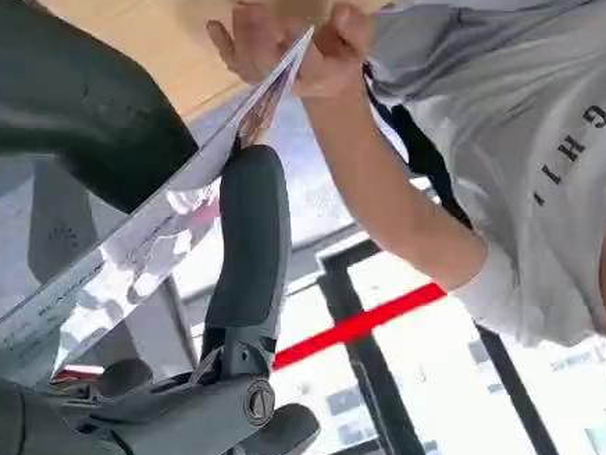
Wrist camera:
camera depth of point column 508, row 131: 0.86 m.
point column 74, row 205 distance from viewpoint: 1.30 m.
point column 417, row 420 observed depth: 3.52 m.
